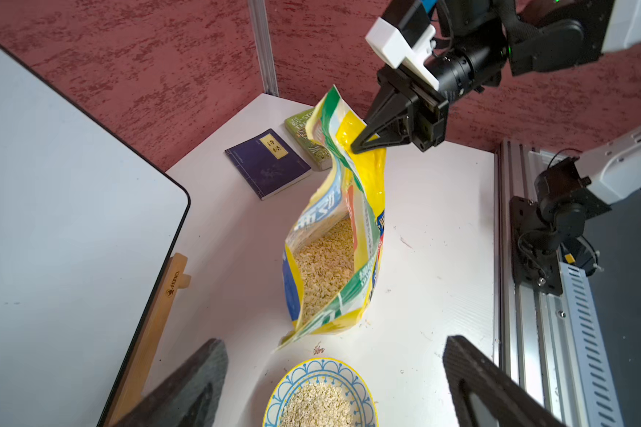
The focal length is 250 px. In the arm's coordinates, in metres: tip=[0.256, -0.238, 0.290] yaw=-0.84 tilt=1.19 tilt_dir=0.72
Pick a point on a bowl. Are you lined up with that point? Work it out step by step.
Bowl: pixel (291, 378)
Going straight down, the gripper lands at: (333, 407)
Gap right in the picture ≈ -0.049 m
Gap up in the picture ≈ 0.024 m
Picture right, in the arm's axes = (cos(yaw), sin(yaw)) = (cos(-0.84), sin(-0.84)) = (0.667, -0.745)
Picture up, in the arm's axes = (-sin(yaw), cos(yaw)) = (0.745, 0.667)
Move = gap right · picture right + gap up · picture up = -0.049 · (0.667, -0.745) + 0.024 · (0.745, 0.667) = (-0.015, 0.053) m
Target = tip + move = (0.256, -0.238) + (-0.015, 0.053) = (0.241, -0.185) m
Distance to move = √((-0.015)² + 0.053²) = 0.055 m
Lined up (within 0.02 m)? 0.055 ≥ 0.02, so no
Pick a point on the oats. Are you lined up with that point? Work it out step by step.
Oats: pixel (318, 406)
Going straight down, the gripper lands at: (333, 407)
Gap right in the picture ≈ -0.017 m
Gap up in the picture ≈ 0.000 m
Picture right, in the arm's axes = (cos(yaw), sin(yaw)) = (cos(-0.84), sin(-0.84)) = (0.667, -0.745)
Picture up, in the arm's axes = (-sin(yaw), cos(yaw)) = (0.745, 0.667)
Move = gap right · picture right + gap up · picture up = -0.017 · (0.667, -0.745) + 0.000 · (0.745, 0.667) = (-0.011, 0.013) m
Target = tip + move = (0.256, -0.238) + (-0.011, 0.013) = (0.245, -0.225) m
Distance to move = √((-0.011)² + 0.013²) = 0.017 m
Lined up (within 0.02 m)? 0.017 < 0.02, so yes
